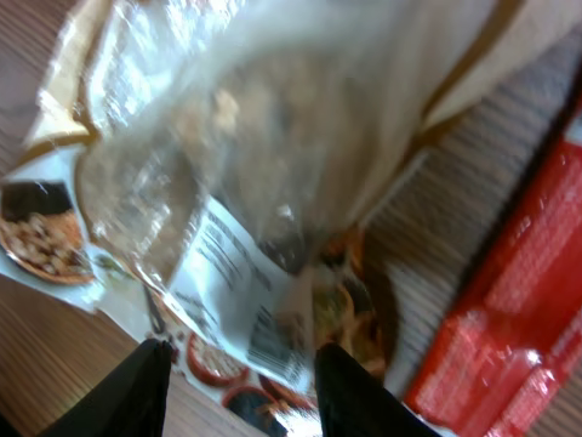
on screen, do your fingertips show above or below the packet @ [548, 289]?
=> below
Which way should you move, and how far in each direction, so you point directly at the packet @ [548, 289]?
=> right by 73 mm, up by 16 mm
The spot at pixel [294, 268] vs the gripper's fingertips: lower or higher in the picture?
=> higher
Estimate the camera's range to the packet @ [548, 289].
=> roughly 94 mm
